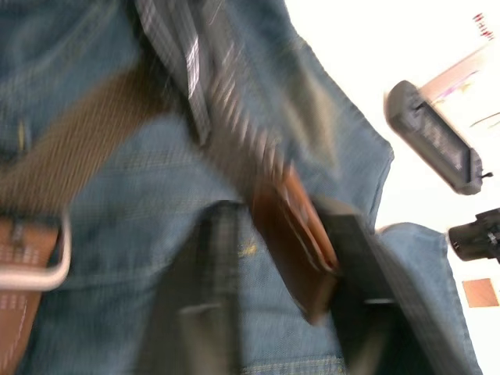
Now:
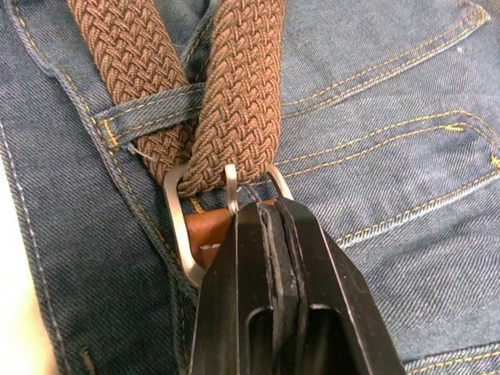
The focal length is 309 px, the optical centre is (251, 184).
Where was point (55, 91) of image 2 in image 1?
out of view
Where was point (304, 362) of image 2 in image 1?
on the gripper
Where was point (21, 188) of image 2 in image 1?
out of view
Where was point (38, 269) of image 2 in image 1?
out of view
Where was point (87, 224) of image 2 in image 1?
out of view
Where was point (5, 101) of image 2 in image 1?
out of view
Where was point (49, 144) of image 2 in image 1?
out of view
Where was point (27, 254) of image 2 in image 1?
out of view
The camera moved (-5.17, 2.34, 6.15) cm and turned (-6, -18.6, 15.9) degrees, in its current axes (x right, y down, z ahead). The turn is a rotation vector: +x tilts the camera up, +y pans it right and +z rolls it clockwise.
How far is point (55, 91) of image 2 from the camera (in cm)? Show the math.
Same point in image 1: out of view, so can't triangulate
Depth by eye ~ 11.8 cm
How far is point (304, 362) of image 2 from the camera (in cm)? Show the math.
Same point in image 1: it moves with the camera, so can't triangulate
Depth by eye ~ 6.1 cm
